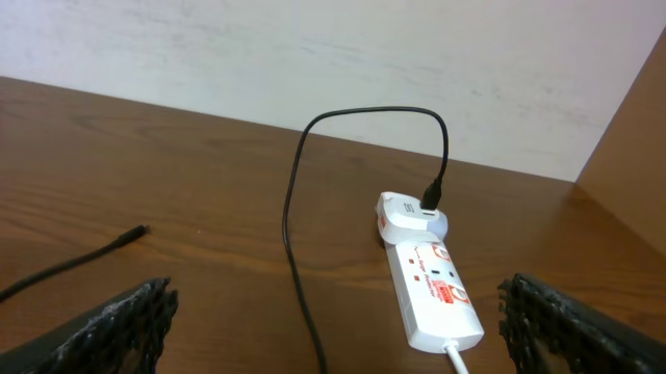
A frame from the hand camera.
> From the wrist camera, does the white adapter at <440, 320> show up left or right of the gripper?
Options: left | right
right
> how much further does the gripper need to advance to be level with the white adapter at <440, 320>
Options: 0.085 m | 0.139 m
0.139 m
